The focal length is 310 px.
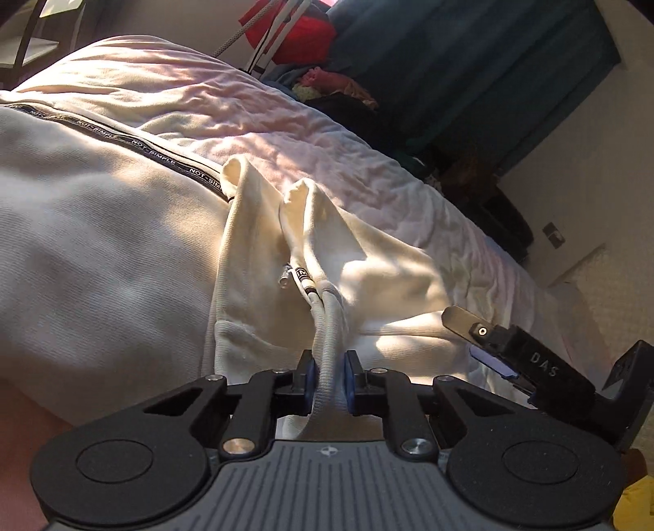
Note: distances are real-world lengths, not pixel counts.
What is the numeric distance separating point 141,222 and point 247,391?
0.451 feet

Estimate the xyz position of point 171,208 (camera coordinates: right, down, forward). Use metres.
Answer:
(-0.107, -0.051, 0.180)

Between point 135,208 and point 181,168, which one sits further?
point 181,168

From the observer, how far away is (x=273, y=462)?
0.06m

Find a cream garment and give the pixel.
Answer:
[368, 282]

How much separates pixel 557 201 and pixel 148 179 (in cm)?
205.1

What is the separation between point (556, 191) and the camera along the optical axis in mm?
1471

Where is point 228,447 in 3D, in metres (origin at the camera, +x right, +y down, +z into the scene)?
(-0.023, 0.037, 0.059)

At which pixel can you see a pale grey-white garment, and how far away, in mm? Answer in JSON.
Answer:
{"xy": [90, 229], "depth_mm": 131}

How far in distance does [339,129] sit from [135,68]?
45.6 cm

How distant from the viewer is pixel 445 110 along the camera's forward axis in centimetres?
149.4

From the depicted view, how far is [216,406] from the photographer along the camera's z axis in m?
0.08

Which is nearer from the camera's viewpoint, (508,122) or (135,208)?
(135,208)

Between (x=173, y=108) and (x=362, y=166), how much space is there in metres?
0.38

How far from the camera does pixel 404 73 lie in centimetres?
132.7

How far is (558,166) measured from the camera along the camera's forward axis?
147.3cm

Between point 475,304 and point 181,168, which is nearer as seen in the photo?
point 181,168

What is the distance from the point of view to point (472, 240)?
763mm

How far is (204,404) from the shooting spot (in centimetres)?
7.4
